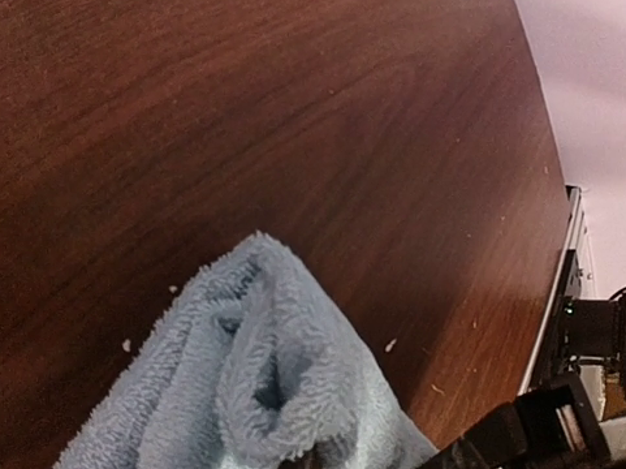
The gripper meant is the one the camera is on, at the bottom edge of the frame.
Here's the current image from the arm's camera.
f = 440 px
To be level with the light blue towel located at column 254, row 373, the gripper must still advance 1.6 cm.
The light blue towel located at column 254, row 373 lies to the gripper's left.
